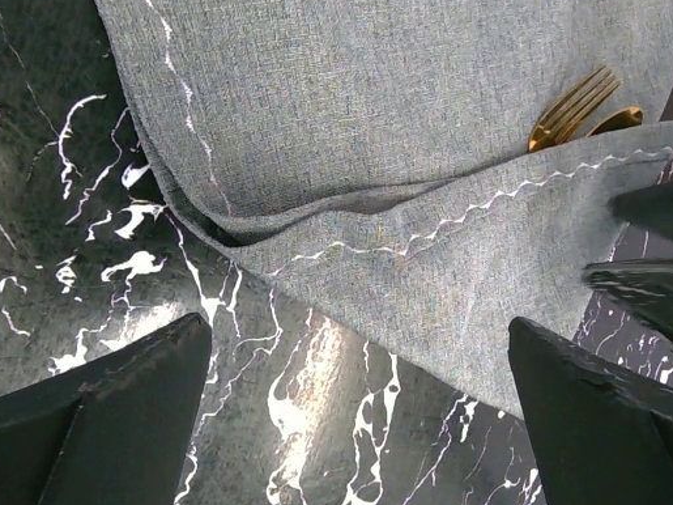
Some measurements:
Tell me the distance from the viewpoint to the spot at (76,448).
0.081 meters
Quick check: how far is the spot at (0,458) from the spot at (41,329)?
0.146 meters
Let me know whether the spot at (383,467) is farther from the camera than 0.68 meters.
No
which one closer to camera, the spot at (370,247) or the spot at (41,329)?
The spot at (41,329)
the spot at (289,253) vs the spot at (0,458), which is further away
The spot at (289,253)
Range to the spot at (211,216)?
0.198 meters
